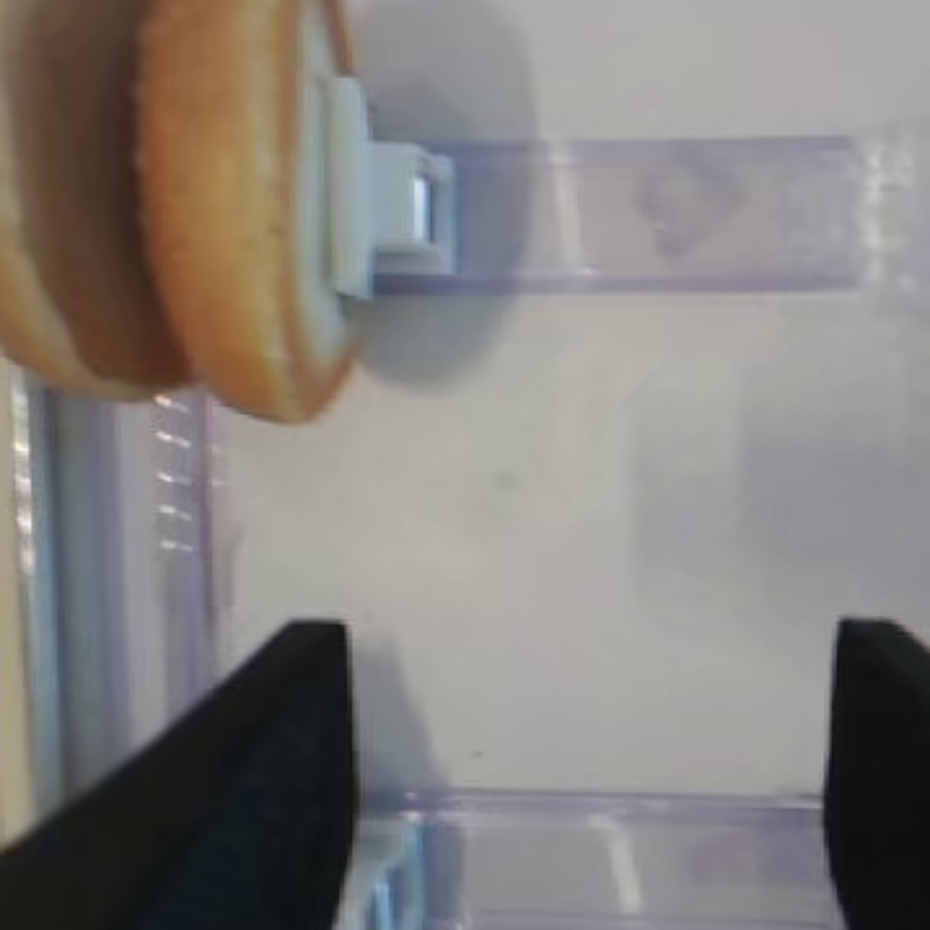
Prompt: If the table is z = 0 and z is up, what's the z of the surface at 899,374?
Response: 0 mm

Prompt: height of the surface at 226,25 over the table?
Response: 91 mm

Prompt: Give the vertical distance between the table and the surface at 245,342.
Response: 84 mm

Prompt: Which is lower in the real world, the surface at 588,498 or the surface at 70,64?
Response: the surface at 588,498

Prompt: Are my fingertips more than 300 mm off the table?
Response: nope

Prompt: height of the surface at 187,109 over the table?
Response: 93 mm

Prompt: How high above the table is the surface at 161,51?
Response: 88 mm

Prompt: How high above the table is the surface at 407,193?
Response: 37 mm

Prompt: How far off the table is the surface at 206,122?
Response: 94 mm

